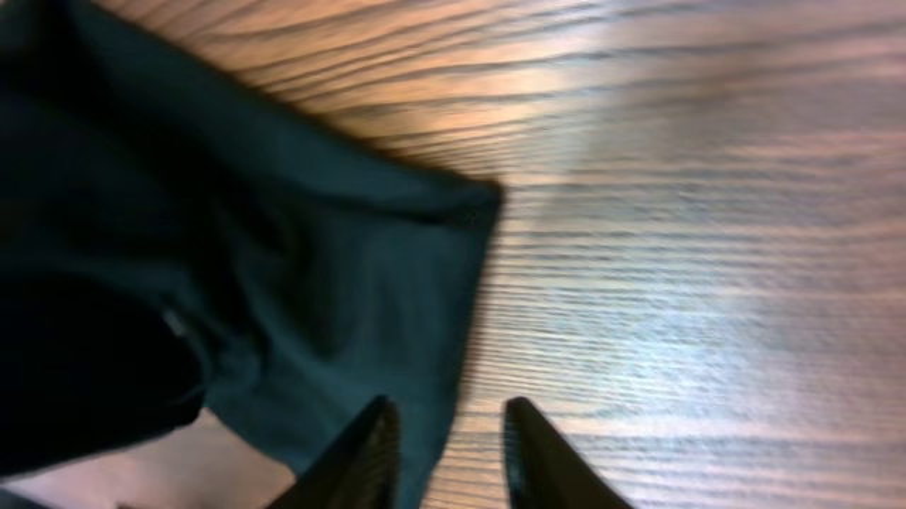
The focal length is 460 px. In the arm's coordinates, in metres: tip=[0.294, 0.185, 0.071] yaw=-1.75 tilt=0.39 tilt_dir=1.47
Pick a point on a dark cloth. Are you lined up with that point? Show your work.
Dark cloth: pixel (187, 198)
Spot straight below the gripper: (536, 258)
Gap right in the image ≈ -0.161 m
Gap up in the image ≈ 0.002 m
Image right, in the arm's axes = (cos(yaw), sin(yaw)) = (cos(-1.75), sin(-1.75)) = (-0.178, -0.984)
Image up, in the arm's axes = (-sin(yaw), cos(yaw)) = (0.984, -0.178)
Move = gap right × image right + gap up × image up = -0.161 × (-0.178, -0.984) + 0.002 × (0.984, -0.178) = (0.031, 0.158) m
Target = tip + move = (0.294, 0.185) + (0.031, 0.158) = (0.325, 0.343) m
Length of the move = √(0.031² + 0.158²) = 0.161 m
Lined up (within 0.02 m)? 0.161 ≥ 0.02, so no
